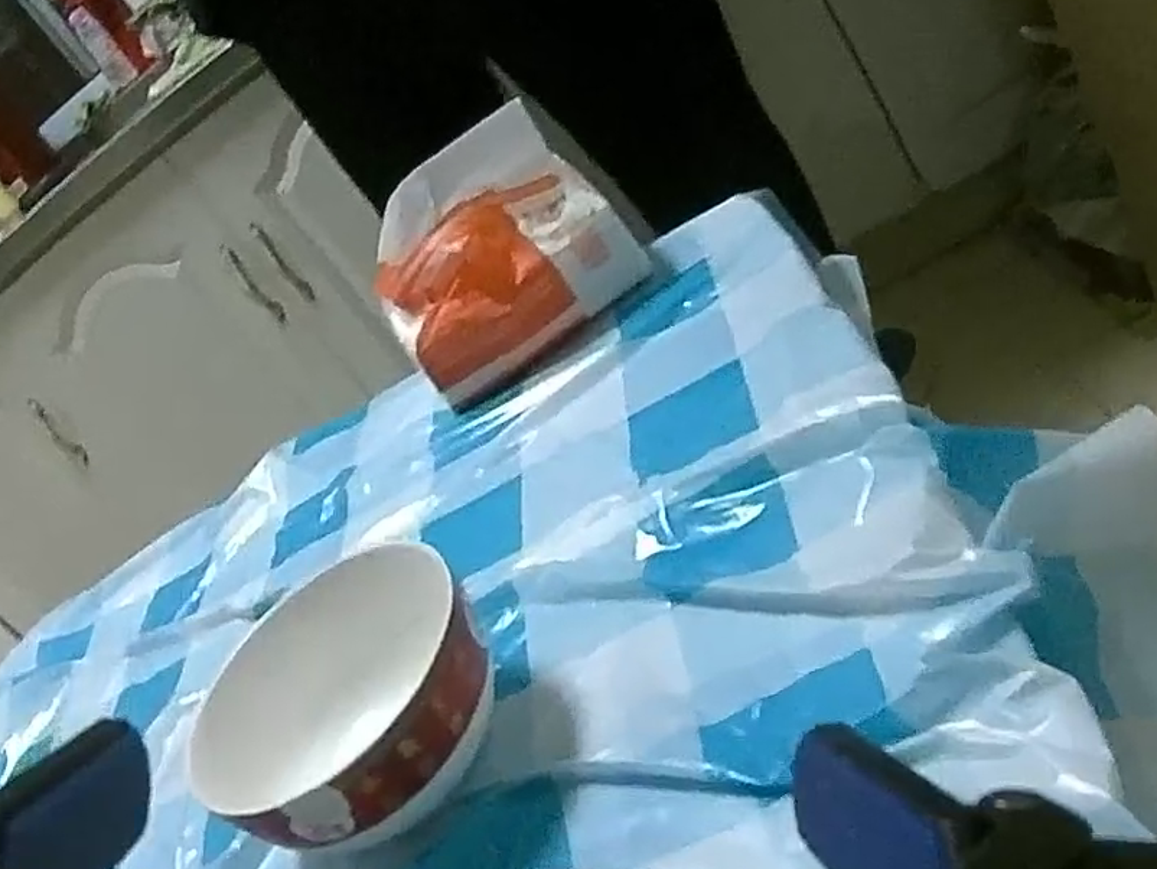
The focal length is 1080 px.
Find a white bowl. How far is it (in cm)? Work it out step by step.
Location: (283, 749)
Opposite edges: (262, 838), (448, 568)
Apparent span = √((448 − 262)² + (838 − 568)²) = 328 px
Actual span ≈ 9.9 cm
Distance from the camera = focal length × actual span ÷ apparent span = 1080 × 9.9 ÷ 328 = 32.6 cm
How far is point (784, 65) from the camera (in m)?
1.159
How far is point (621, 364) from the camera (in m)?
0.467
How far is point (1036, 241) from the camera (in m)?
1.193
